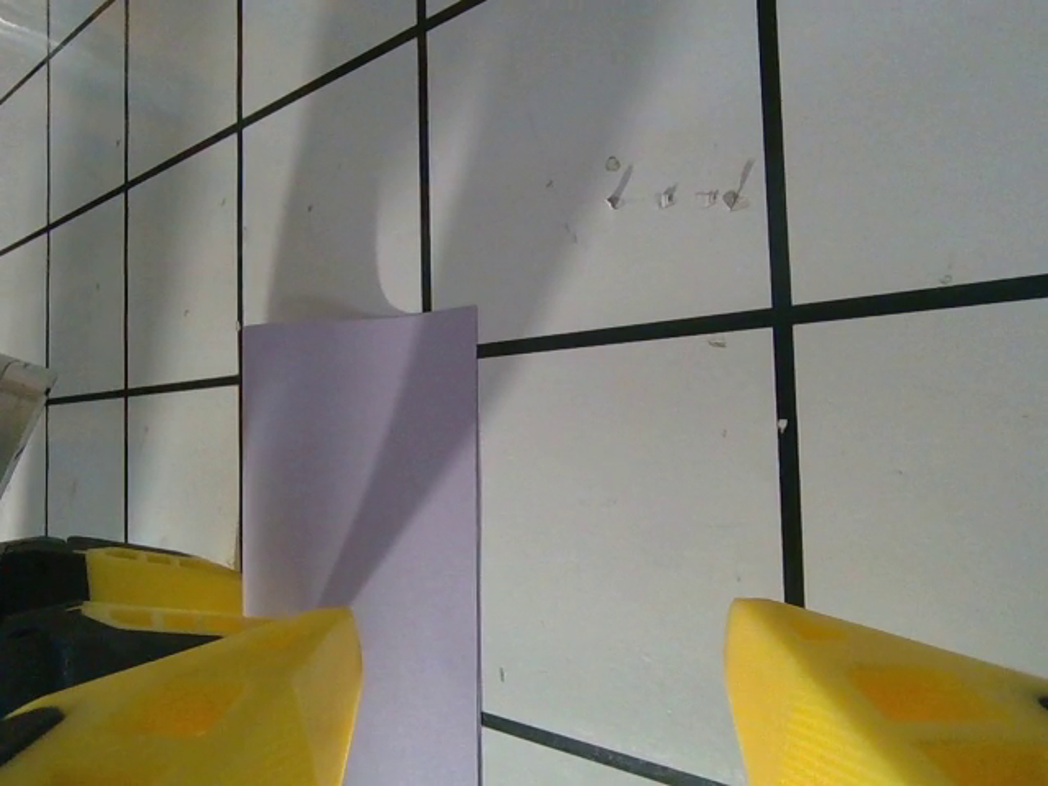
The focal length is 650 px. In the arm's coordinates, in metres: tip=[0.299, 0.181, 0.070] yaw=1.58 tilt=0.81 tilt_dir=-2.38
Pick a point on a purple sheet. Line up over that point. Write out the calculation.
Purple sheet: at (362, 511)
Going straight down, the gripper lands at: (697, 576)
Gap right in the image: about -0.110 m
Gap up in the image: about 0.012 m
Image right, in the arm's axes = (cos(yaw), sin(yaw)) = (cos(1.58), sin(1.58)) = (-0.009, 1.000)
Image up, in the arm's axes = (-sin(yaw), cos(yaw)) = (-1.000, -0.009)
Move = gap right * image right + gap up * image up = -0.110 * (-0.009, 1.000) + 0.012 * (-1.000, -0.009) = (-0.011, -0.110) m
New position = tip + move = (0.299, 0.181) + (-0.011, -0.110) = (0.288, 0.071) m
Distance to move = sqrt((-0.011)^2 + (-0.110)^2) = 0.111 m
Lined up before the move (within 0.02 m)? 0.111 >= 0.02, so no
